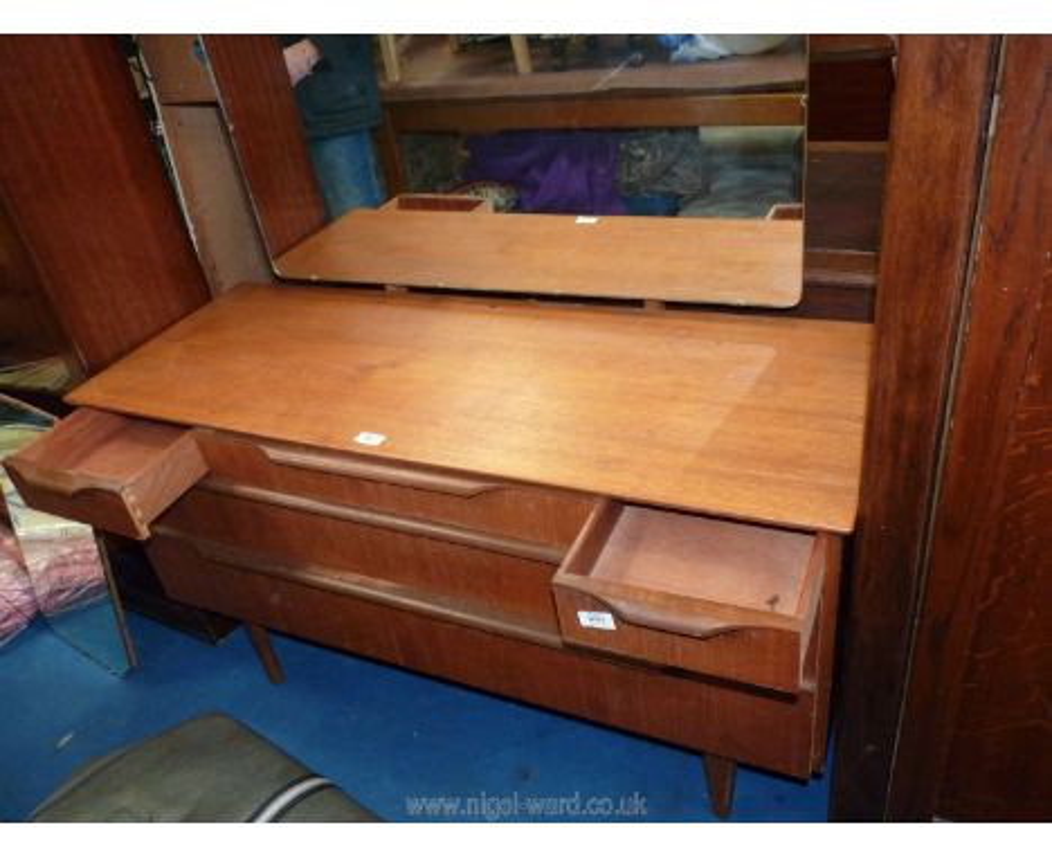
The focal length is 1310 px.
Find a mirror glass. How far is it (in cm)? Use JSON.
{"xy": [556, 120], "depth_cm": 220.2}
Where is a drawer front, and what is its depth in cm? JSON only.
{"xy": [506, 662], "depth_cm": 205.4}
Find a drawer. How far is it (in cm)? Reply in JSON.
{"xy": [374, 554], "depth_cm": 206.6}
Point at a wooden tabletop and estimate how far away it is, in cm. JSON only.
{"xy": [529, 394], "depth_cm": 197.6}
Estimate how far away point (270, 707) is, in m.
2.48
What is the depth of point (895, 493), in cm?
164.2
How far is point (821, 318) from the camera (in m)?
2.07
